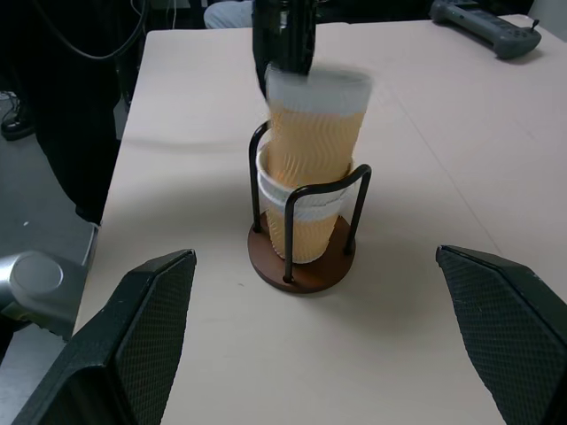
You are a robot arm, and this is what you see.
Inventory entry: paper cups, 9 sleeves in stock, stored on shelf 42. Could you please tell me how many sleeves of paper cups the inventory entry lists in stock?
9 sleeves
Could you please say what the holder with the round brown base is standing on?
The holder is standing on a pale tabletop.
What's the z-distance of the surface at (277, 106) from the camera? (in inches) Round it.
roughly 9 inches
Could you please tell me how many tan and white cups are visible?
Two cups
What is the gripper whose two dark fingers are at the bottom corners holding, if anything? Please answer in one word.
Nothing
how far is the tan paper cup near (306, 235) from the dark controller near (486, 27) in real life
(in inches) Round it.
roughly 24 inches
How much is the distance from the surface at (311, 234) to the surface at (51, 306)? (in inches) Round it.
roughly 14 inches
